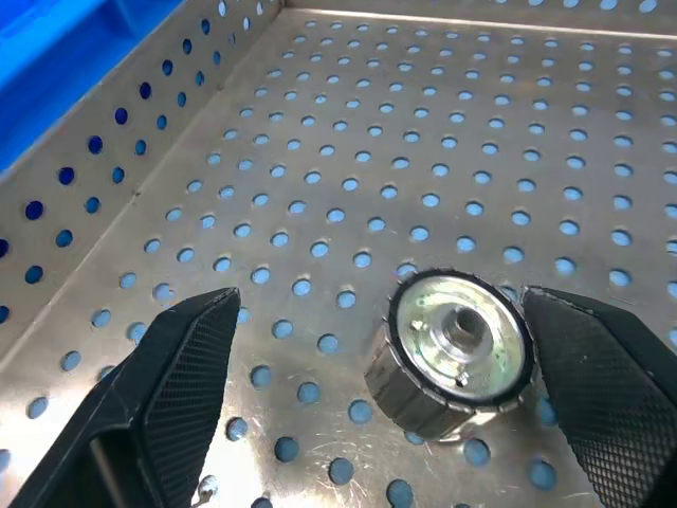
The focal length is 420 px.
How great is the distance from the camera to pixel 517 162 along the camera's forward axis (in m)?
0.17

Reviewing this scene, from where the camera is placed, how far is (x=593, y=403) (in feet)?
0.25

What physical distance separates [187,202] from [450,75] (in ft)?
0.46

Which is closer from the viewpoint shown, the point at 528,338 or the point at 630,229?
the point at 528,338

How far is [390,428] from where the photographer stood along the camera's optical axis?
11.8cm

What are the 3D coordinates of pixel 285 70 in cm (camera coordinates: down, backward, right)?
(-9.8, -22.2, -2.5)

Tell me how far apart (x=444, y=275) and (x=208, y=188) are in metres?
0.11

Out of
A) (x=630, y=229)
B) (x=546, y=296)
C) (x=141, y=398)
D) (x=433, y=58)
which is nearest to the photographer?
(x=141, y=398)

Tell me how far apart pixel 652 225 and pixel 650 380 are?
109 mm

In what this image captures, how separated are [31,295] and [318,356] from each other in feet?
0.34

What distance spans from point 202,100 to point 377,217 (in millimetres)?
114

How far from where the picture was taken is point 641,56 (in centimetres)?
20.1

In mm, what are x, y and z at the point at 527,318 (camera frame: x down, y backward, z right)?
(16, -103, 48)

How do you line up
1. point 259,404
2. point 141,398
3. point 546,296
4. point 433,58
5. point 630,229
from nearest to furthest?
point 141,398 → point 546,296 → point 259,404 → point 630,229 → point 433,58

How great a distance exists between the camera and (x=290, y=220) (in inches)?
6.42

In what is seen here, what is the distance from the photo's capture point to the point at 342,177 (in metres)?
0.17

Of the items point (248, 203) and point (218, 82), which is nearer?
point (248, 203)

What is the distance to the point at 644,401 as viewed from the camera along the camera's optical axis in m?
0.06

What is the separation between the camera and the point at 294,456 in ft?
0.38

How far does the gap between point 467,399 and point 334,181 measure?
0.342ft

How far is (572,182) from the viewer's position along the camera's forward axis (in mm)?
161

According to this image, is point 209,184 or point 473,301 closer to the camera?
point 473,301

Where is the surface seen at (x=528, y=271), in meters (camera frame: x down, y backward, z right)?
(0.006, -0.142, 0.067)
